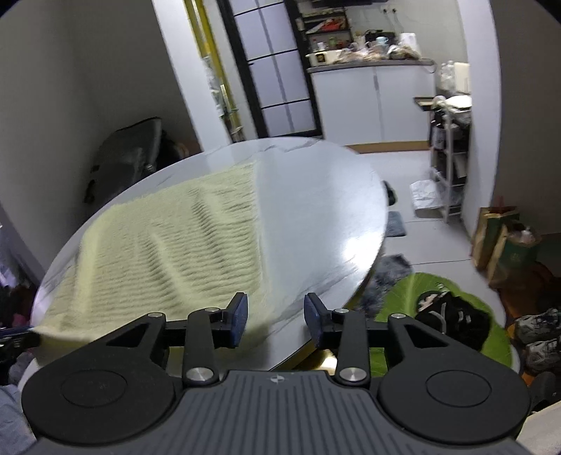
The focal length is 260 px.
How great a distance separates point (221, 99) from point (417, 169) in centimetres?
184.7

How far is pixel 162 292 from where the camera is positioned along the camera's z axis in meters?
0.222

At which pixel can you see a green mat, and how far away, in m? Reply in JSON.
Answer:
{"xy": [409, 294], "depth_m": 0.939}

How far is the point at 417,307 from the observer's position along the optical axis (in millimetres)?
870

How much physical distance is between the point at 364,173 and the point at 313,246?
0.495 ft

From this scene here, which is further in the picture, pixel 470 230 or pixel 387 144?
pixel 387 144

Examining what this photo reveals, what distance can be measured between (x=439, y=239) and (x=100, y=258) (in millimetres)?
1332

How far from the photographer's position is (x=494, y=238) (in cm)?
80.7

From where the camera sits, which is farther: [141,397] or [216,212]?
[216,212]

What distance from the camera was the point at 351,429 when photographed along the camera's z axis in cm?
3.8

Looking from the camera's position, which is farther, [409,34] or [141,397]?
[409,34]

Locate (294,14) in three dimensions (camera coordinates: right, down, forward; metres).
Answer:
(0.146, -2.040, 1.727)

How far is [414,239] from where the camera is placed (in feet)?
3.839

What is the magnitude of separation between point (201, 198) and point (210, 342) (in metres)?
0.314

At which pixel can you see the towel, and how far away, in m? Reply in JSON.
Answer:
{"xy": [174, 245], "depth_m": 0.282}

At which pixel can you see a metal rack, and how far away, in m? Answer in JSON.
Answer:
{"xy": [448, 158], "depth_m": 1.001}

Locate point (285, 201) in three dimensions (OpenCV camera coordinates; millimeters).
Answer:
(8, -41, 300)

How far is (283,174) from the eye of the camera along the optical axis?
1.196 feet

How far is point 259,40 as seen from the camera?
198.1 cm

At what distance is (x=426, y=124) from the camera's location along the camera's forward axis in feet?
5.641
